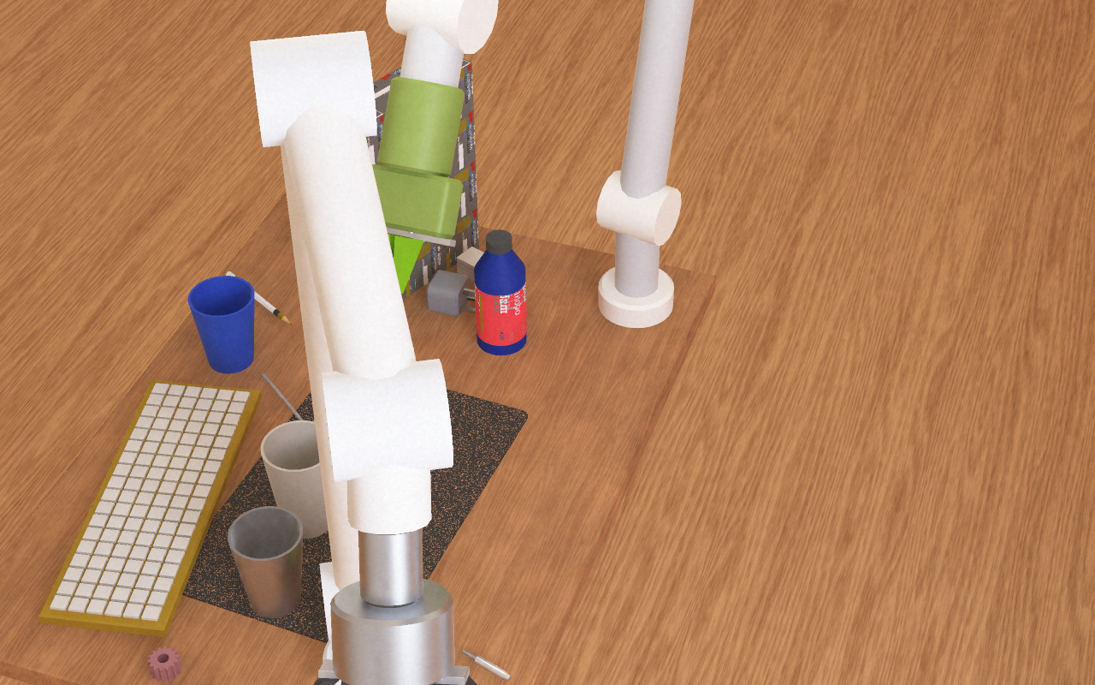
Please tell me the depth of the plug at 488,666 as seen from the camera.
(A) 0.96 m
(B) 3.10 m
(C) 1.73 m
(C)
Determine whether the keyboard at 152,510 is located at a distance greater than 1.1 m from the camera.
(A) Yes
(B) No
(A)
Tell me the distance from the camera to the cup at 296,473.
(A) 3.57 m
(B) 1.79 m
(B)
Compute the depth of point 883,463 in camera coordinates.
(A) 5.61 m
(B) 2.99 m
(B)
